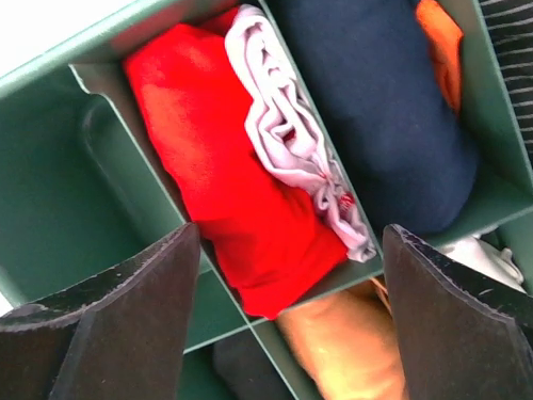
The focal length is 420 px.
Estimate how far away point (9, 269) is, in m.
0.143
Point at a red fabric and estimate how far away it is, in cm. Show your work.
Location: (273, 245)
Edge pixels: (155, 39), (303, 292)
Apparent span = √((303 - 155)² + (292 - 39)²) = 293 px
Physical span ≈ 10.5 cm
Distance from the camera = focal length · physical span / apparent span = 420 · 10.5 / 293 = 15.1 cm
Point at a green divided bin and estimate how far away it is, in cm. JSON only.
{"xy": [60, 188], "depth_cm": 17.8}
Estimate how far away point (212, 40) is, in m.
0.140
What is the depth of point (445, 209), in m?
0.152
